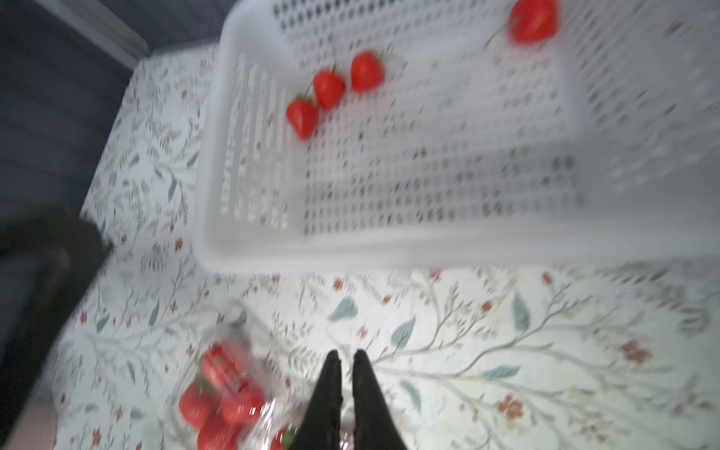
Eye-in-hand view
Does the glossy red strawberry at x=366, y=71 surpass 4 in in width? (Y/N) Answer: N
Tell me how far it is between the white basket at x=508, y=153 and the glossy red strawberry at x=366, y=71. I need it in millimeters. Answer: about 161 mm
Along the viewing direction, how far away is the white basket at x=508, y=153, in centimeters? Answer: about 23.3 cm
